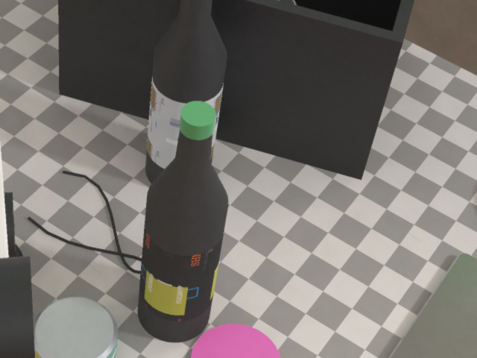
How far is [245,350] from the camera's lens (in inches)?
45.44

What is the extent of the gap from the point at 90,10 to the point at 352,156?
0.343 m

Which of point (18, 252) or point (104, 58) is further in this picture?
point (104, 58)

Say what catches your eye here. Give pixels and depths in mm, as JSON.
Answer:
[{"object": "bottle", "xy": [183, 234], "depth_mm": 1018}]

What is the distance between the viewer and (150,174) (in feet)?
4.203

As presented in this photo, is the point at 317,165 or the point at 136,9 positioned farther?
the point at 317,165

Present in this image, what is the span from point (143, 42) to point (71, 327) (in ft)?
1.122

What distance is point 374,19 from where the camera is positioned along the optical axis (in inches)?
57.75

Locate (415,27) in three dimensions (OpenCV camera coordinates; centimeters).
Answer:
(29.8, -25.6, 189.3)

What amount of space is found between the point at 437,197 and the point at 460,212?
0.032 meters

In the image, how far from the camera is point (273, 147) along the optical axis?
1.331 meters

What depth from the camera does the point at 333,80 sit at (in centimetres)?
122.8

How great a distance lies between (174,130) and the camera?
3.951 ft

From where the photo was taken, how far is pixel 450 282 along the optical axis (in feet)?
4.042

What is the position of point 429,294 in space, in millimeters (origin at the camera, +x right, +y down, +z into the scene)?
(210, 127, 1232)

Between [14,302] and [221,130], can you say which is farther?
[221,130]

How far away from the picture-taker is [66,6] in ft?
4.123

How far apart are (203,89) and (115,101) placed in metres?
0.219
